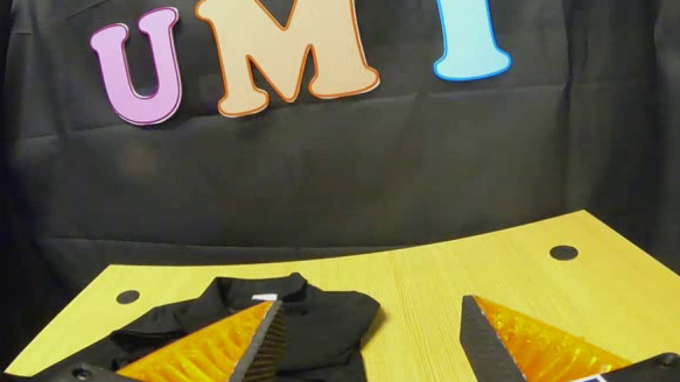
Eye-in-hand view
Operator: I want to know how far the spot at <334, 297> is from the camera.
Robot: The camera is 56.9 cm from the spot at <334, 297>.
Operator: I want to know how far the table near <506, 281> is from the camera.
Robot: The camera is 54.1 cm from the table near <506, 281>.
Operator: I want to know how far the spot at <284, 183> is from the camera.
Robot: The camera is 82.2 cm from the spot at <284, 183>.
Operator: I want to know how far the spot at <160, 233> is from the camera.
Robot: The camera is 89.3 cm from the spot at <160, 233>.
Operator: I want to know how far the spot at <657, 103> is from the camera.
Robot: The camera is 69.5 cm from the spot at <657, 103>.
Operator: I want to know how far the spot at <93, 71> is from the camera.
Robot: The camera is 78.1 cm from the spot at <93, 71>.
